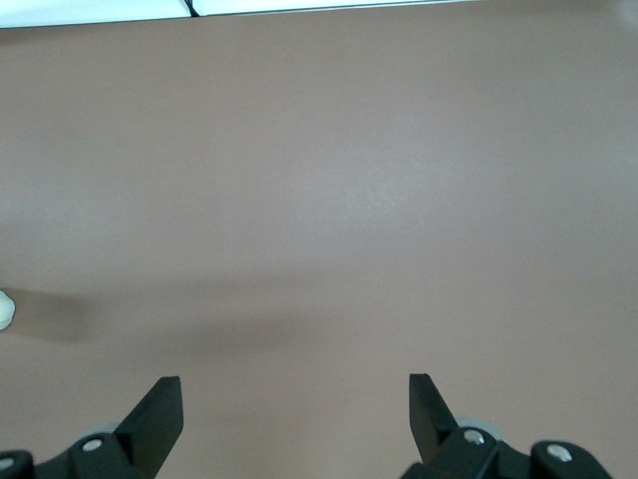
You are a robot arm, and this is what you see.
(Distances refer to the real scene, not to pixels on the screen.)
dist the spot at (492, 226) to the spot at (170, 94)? 57.4 cm
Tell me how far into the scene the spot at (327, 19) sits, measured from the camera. 62.4 cm
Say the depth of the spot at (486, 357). 65.1 cm
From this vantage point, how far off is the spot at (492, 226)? 64.1 cm
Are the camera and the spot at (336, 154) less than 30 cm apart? No
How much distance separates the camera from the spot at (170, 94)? 62.7 cm
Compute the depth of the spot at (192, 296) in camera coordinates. 64.3 cm
